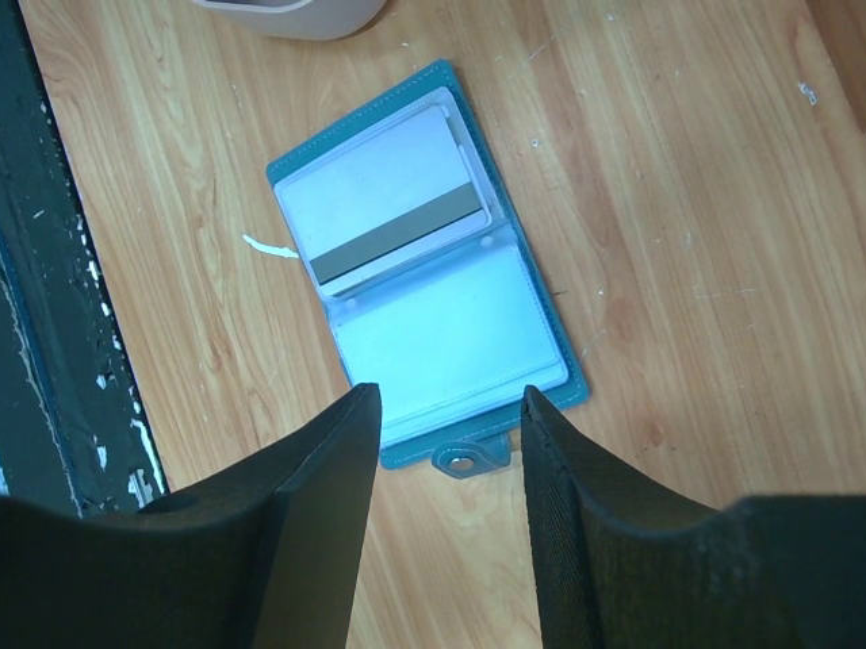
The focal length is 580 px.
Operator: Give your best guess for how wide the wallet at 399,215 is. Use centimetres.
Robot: 10.0 cm
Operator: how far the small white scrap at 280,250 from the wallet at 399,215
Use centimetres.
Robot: 7.3 cm
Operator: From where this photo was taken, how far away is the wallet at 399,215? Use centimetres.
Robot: 25.4 cm
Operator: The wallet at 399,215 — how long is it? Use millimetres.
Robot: 171 mm
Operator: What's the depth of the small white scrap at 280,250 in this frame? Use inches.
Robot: 11.4 in
